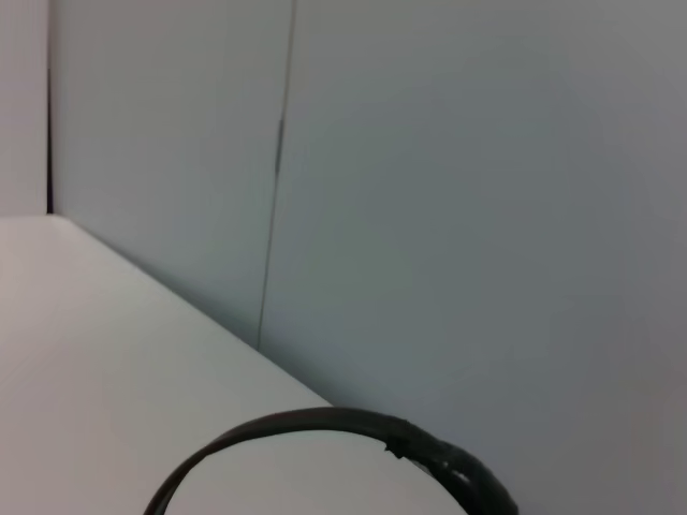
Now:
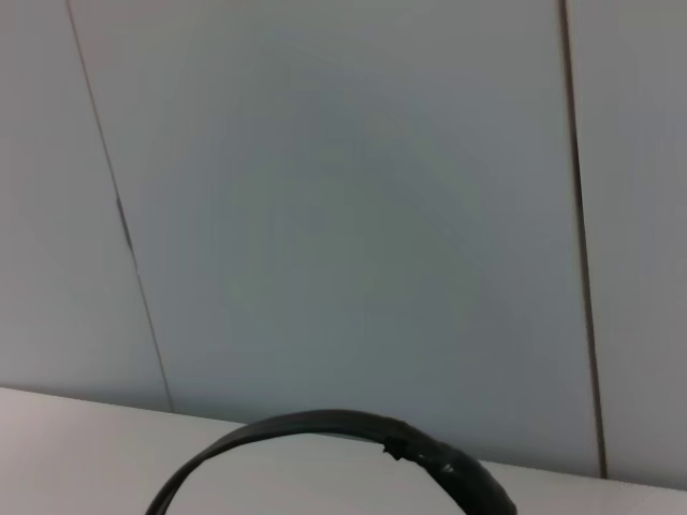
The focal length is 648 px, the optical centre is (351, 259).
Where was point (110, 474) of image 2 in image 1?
[180, 395]
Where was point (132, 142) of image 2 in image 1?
[319, 65]
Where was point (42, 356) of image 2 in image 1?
[156, 236]
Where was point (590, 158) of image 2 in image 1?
out of view
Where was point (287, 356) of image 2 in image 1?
[393, 352]
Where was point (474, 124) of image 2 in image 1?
out of view
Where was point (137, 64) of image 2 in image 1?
out of view
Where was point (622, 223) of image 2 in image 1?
out of view
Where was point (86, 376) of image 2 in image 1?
[190, 273]
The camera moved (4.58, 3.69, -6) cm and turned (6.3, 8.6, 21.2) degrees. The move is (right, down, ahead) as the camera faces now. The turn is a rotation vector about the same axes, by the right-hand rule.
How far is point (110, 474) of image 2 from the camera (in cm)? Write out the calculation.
In image 1: (180, 395)
Lens distortion: small
With the camera's turn undone = (180, 395) rotated by (-6.3, -8.6, -21.2) degrees = (146, 555)
Parallax in y = 555 - 474 = 81 px
Pixels from centre = 555 - 259 = 296 px
Depth = (focal length * move down - pixels from centre * move ahead) / parallax = (648 * 3.69 - 296 * (-6)) / 81 = (2391.12 - (-1776)) / 81 = 4167.12 / 81 = 51.4 cm
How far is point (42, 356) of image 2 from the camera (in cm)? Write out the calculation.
In image 1: (156, 236)
Lens distortion: small
With the camera's turn undone = (156, 236) rotated by (-6.3, -8.6, -21.2) degrees = (63, 402)
Parallax in y = 402 - 356 = 46 px
Pixels from centre = 402 - 259 = 143 px
Depth = (focal length * move down - pixels from centre * move ahead) / parallax = (648 * 3.69 - 143 * (-6)) / 46 = (2391.12 - (-858)) / 46 = 3249.12 / 46 = 70.6 cm
